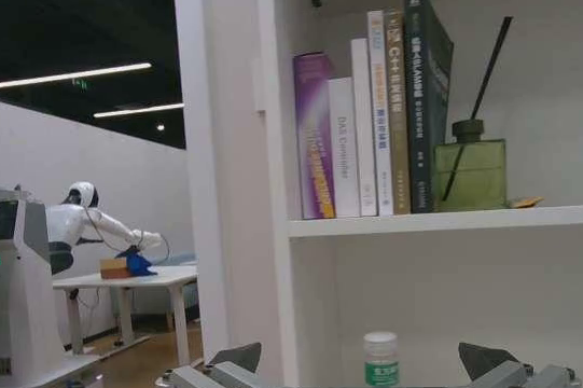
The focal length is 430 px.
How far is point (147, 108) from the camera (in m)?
6.41
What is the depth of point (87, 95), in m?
6.38
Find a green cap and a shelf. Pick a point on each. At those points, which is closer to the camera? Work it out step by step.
Green cap: at (468, 130), depth ≈ 54.5 cm
Shelf: at (553, 216), depth ≈ 42.7 cm
Comparison: 42.7 < 54.5
Closer to the camera: shelf
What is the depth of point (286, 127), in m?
0.49
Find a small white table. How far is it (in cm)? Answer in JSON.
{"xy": [154, 278], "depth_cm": 308.5}
